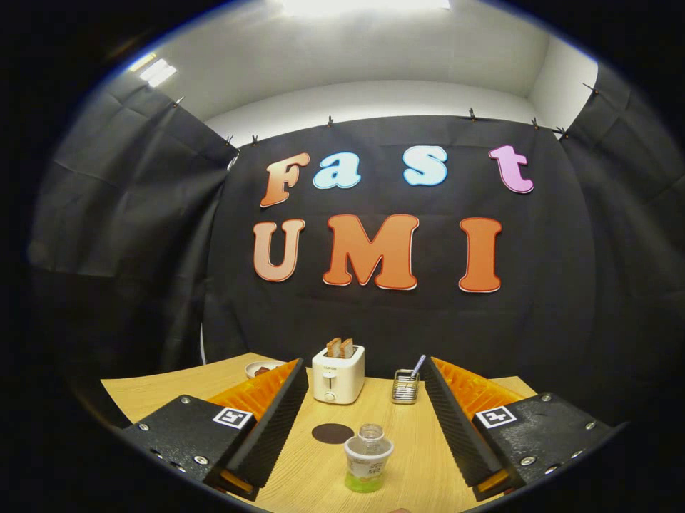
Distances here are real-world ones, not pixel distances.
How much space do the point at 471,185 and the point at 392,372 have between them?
83.8 centimetres

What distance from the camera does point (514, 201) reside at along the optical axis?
0.676 m

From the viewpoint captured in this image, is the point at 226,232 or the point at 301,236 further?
the point at 226,232

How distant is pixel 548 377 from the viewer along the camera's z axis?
474mm

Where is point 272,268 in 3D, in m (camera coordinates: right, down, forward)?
(-0.306, 0.060, 0.984)

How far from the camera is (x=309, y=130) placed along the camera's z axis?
3.954 feet

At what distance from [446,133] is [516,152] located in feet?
1.113

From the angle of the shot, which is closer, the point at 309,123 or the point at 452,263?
the point at 452,263

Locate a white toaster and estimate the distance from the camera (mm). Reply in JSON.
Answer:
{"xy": [337, 375], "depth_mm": 509}

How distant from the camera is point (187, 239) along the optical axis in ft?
3.497

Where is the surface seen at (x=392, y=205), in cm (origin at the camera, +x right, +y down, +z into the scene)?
(18.1, -21.9, 83.8)

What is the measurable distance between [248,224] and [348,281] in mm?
653

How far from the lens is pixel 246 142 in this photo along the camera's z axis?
1.527 meters

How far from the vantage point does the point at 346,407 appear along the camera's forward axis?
0.462 meters

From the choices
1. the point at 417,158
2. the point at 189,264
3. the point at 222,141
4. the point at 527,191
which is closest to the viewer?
the point at 527,191

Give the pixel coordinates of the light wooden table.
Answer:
[141,392]

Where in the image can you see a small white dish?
[262, 368]

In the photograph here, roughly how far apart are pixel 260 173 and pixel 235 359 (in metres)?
1.103

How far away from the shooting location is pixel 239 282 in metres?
1.057

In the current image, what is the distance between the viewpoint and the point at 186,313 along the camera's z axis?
993mm

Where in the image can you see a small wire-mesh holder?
(405, 387)
